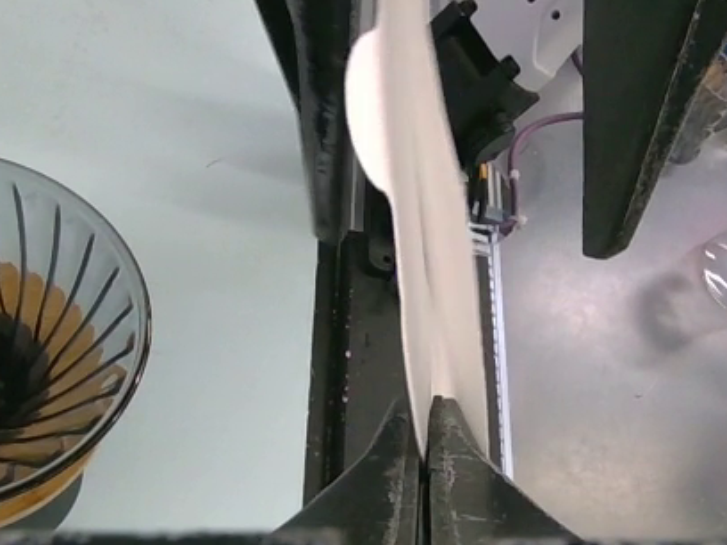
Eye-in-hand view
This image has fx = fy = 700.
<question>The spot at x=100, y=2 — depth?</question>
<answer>It's 535 millimeters away.</answer>
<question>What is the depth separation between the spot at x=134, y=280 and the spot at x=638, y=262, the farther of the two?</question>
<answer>The spot at x=638, y=262 sits 413 millimeters further back.</answer>
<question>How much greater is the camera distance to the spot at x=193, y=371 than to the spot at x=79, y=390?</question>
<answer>That's about 205 millimeters.</answer>
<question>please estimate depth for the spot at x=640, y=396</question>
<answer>The camera is 562 millimeters from the spot at x=640, y=396.</answer>
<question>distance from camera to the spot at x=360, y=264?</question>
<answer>I'd say 512 millimeters.</answer>
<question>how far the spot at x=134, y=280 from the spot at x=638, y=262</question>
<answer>Somewhere around 530 millimeters.</answer>
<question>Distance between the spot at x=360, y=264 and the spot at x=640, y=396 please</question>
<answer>Just about 264 millimeters.</answer>
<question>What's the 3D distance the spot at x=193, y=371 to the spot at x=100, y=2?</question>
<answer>~287 millimeters</answer>
